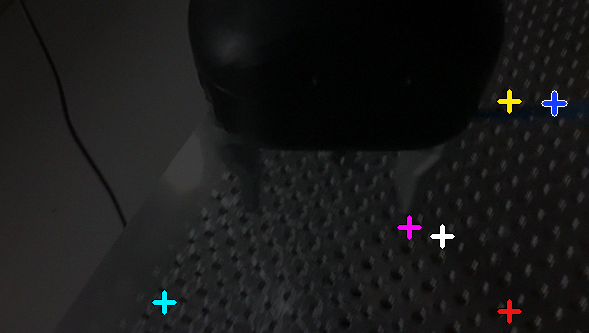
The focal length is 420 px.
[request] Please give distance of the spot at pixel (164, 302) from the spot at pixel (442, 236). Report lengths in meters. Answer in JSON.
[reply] {"value_m": 0.198}
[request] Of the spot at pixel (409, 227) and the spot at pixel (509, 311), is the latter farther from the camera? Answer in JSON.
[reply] {"value": false}
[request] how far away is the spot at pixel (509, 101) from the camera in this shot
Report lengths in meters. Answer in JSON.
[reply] {"value_m": 0.328}
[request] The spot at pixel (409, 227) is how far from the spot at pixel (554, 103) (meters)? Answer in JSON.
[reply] {"value_m": 0.150}
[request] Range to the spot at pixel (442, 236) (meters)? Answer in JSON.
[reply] {"value_m": 0.282}
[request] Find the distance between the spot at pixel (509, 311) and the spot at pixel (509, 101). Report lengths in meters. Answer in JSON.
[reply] {"value_m": 0.163}
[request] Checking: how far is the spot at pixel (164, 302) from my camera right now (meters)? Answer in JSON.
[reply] {"value_m": 0.300}
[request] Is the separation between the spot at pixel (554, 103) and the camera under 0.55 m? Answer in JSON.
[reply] {"value": true}
